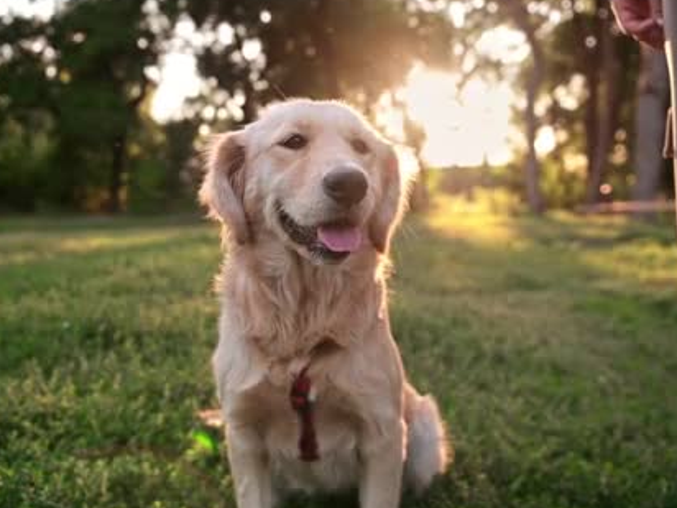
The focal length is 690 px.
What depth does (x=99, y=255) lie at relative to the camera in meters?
8.50

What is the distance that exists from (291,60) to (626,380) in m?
24.6

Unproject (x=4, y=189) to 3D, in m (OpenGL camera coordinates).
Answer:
(-14.81, 2.84, -29.56)

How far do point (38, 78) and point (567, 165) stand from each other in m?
26.7

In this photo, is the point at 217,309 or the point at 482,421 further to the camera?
the point at 217,309

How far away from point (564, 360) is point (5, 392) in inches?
145

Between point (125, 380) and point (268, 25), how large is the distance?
24.7 m

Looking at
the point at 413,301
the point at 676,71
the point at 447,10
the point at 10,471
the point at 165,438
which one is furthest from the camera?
the point at 447,10

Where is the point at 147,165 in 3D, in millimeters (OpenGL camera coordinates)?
(-8932, 4141, -31533)

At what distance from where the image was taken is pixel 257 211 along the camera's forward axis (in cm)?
267

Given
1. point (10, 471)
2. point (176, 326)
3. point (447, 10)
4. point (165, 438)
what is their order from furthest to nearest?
point (447, 10) > point (176, 326) > point (165, 438) > point (10, 471)

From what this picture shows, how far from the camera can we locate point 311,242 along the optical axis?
2.48 meters

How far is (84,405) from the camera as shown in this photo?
331 cm

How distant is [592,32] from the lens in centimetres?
2704

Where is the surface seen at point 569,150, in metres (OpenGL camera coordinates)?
(11.93, 5.37, -36.37)

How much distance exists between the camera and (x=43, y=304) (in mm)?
4920

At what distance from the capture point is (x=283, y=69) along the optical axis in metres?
27.7

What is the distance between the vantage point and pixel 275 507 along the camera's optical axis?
2849mm

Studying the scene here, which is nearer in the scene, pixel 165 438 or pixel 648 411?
pixel 165 438

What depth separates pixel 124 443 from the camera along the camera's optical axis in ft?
10.4

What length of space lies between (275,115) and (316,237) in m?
0.60

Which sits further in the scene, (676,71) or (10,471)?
(10,471)

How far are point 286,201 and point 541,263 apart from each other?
8.14 meters
